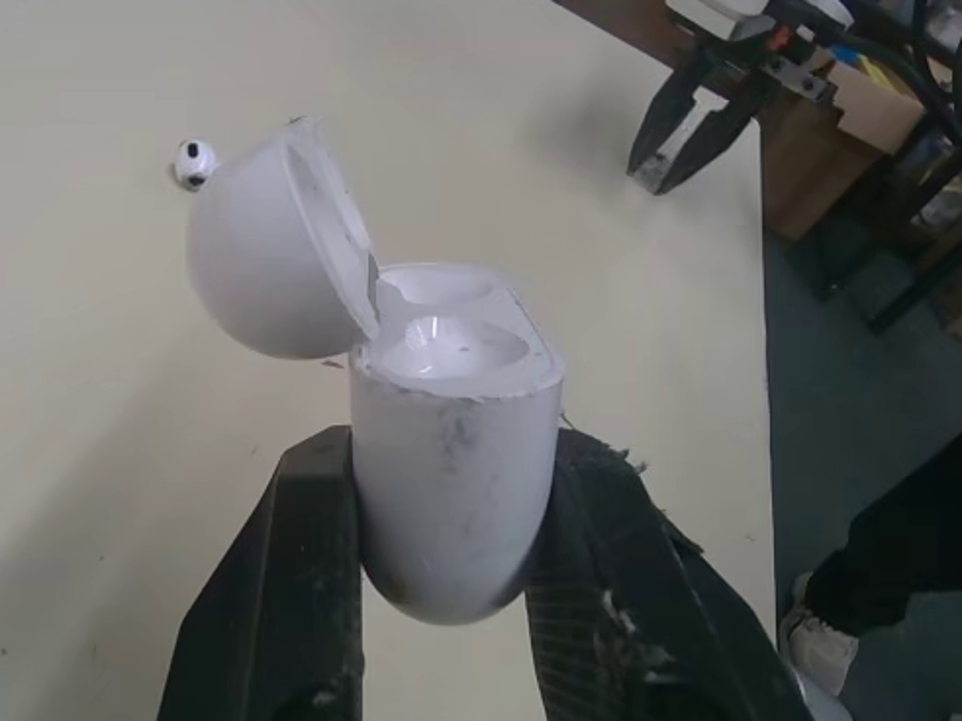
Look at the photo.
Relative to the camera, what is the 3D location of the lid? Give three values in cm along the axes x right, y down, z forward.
-0.9, -1.1, 7.0
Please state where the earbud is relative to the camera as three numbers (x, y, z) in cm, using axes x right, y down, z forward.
-6.3, -7.5, 26.4
